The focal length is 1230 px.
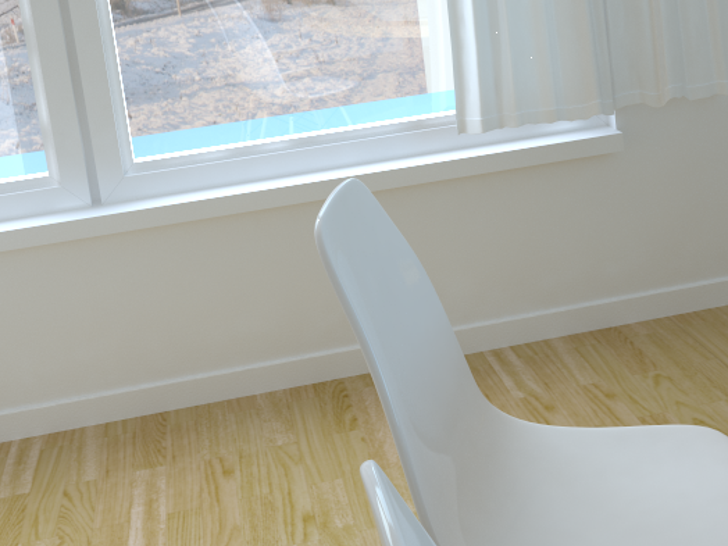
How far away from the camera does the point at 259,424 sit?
311cm

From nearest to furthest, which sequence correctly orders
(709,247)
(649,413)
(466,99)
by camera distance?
(649,413) < (466,99) < (709,247)

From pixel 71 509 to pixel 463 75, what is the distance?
1.36 meters

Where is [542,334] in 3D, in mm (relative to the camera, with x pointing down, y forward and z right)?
(163, 3365, 484)

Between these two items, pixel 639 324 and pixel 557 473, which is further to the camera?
pixel 639 324

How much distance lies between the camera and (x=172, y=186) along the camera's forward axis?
3162mm

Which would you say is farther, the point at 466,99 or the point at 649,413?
the point at 466,99

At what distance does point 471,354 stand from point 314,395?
0.44 m

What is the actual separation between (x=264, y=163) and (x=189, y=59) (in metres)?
0.33

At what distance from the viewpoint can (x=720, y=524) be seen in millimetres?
1530

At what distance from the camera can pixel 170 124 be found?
3148 millimetres

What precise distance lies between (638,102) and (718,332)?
65cm

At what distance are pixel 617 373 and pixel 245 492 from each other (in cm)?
97

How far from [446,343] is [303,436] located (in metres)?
1.31

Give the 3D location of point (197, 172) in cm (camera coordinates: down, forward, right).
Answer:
(-26, 316, -42)

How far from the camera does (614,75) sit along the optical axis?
3093 millimetres

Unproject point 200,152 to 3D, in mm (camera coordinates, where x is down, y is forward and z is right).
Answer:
(-311, 3170, -419)

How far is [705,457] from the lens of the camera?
66.1 inches

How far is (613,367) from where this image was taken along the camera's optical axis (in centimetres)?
314

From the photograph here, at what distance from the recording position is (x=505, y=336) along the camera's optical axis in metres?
3.35

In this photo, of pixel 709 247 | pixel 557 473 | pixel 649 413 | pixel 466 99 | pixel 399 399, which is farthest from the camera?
pixel 709 247

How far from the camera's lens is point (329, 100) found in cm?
319

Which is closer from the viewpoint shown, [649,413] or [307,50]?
[649,413]
